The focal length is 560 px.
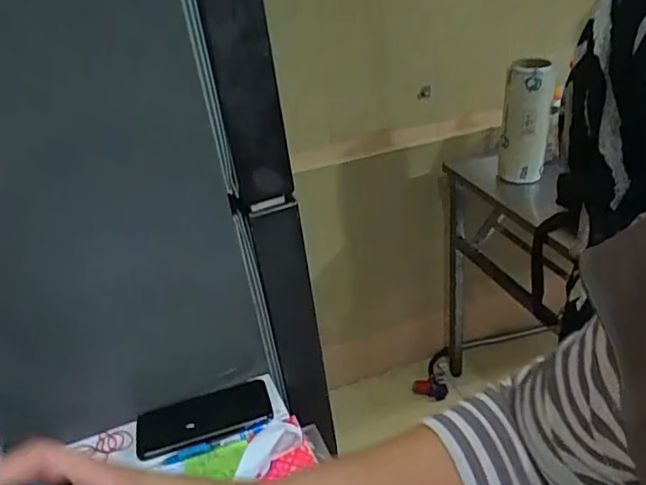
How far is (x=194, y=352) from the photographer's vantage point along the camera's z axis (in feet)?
2.557

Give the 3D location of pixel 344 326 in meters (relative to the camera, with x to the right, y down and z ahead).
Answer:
(0.073, 0.290, 1.934)

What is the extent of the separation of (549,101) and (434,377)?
2.918 feet

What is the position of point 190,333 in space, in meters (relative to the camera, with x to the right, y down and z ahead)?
(-0.180, 0.123, 0.761)

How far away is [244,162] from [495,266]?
0.989 m

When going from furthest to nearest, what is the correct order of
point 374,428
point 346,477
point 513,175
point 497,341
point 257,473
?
point 497,341 → point 374,428 → point 513,175 → point 257,473 → point 346,477

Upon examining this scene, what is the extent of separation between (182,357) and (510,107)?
2.953 feet

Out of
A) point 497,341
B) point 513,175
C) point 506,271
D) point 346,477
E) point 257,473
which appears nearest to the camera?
point 346,477

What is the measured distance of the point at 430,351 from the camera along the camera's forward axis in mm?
2145

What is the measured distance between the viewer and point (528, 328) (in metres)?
1.935

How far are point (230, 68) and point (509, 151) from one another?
34.71 inches

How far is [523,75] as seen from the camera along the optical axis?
46.63 inches

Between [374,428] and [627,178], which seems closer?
[627,178]

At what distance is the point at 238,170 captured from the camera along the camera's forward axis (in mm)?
638

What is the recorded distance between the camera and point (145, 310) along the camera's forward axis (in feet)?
2.400

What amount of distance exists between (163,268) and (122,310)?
0.090 meters

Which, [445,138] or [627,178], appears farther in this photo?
[445,138]

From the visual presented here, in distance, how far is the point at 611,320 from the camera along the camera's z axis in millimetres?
271

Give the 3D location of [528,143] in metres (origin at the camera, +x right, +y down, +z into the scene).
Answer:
(0.475, -0.227, 1.299)

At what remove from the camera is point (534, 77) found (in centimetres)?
119.7

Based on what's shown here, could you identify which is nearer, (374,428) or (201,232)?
(201,232)

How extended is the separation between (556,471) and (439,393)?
1397mm

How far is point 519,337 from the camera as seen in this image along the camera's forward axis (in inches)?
75.92
